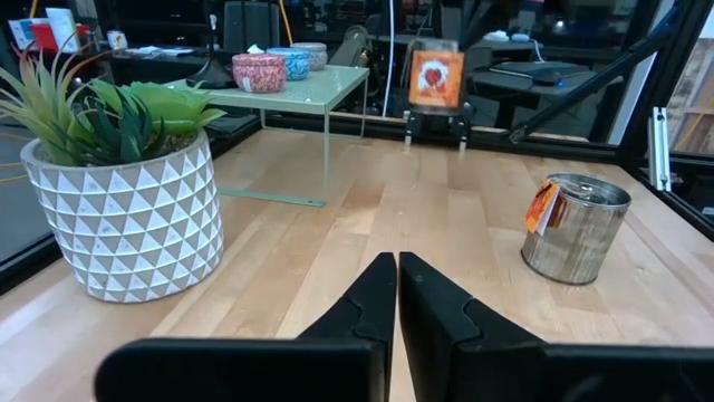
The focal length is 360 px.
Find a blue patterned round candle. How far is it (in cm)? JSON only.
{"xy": [296, 56], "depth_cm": 51.1}
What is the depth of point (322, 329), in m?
0.061
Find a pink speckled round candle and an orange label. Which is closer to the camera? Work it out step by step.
Pink speckled round candle: at (259, 68), depth ~ 41.5 cm
Orange label: at (541, 206), depth ~ 35.0 cm
Compare the depths: 35.0 < 41.5
Closer: orange label
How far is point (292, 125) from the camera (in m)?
0.786
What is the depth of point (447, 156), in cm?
65.8
